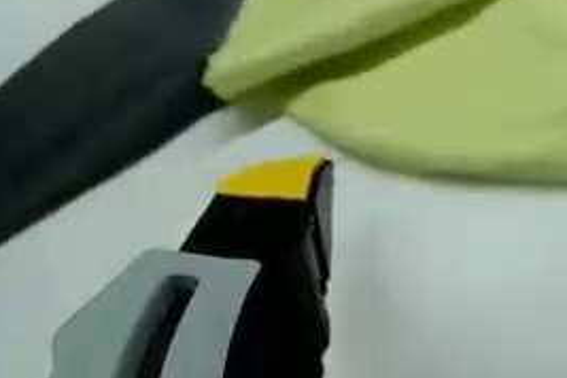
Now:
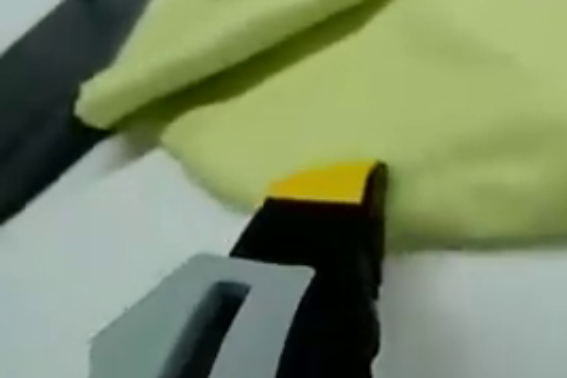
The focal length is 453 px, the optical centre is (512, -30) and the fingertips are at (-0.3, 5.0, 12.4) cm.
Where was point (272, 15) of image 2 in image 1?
[402, 3]
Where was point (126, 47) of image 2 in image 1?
[236, 27]
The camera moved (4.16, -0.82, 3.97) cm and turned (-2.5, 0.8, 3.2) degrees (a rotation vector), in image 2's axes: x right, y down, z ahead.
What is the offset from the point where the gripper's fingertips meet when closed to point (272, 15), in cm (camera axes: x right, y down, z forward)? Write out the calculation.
Match in image 1: (402, 3)
Lens distortion: too large to triangulate
Estimated depth ≈ 15.6 cm
Right of the camera ≈ -9.2 cm
Down from the camera ≈ 1.7 cm
Offset = (right, down, depth) - fingertips = (-9.2, 1.7, 15.6) - (-0.3, 5.0, 12.4) = (-8.9, -3.3, 3.2) cm
Would closing now pinch that exact spot? no
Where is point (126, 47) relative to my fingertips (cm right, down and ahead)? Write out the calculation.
Match in image 1: (236, 27)
Lens distortion: too large to triangulate
Estimated depth ≈ 15.0 cm
Right of the camera ≈ -17.9 cm
Down from the camera ≈ 3.6 cm
Offset = (right, down, depth) - fingertips = (-17.9, 3.6, 15.0) - (-0.3, 5.0, 12.4) = (-17.6, -1.4, 2.6) cm
Would closing now pinch that exact spot? no
